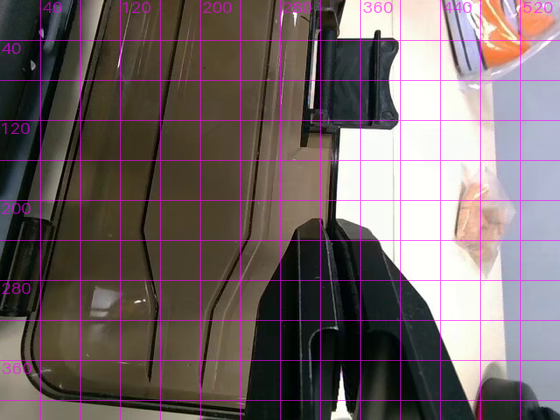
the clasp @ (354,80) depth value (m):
0.11
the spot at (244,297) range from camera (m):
0.12
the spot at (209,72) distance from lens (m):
0.13
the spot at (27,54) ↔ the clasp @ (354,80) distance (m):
0.12
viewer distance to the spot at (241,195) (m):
0.12
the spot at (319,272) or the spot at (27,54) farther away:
spot at (27,54)
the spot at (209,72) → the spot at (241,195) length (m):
0.05
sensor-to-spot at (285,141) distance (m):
0.13
